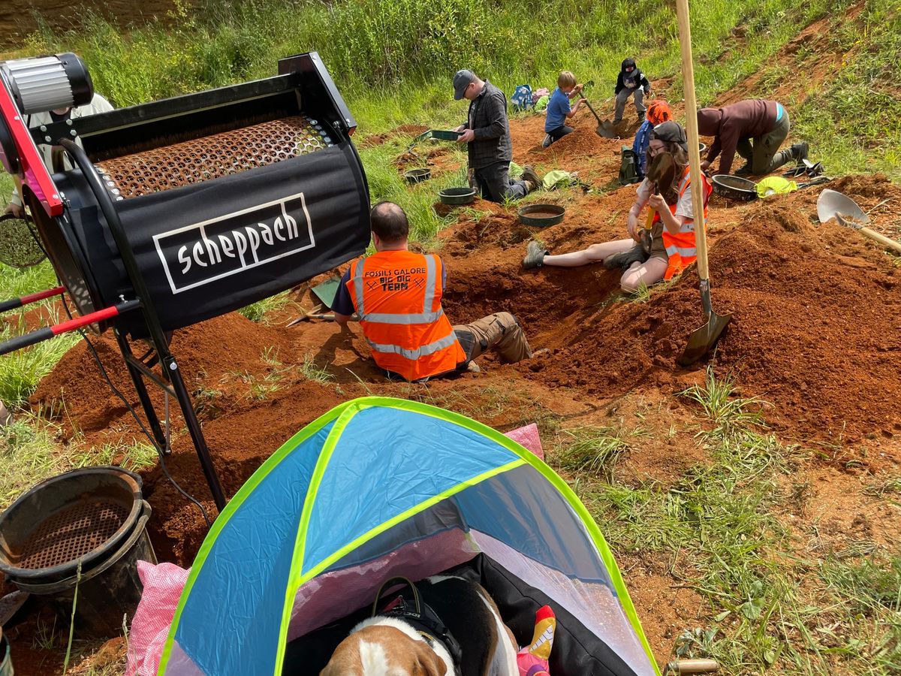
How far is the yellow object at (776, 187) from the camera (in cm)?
572.3
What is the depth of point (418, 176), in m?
8.281
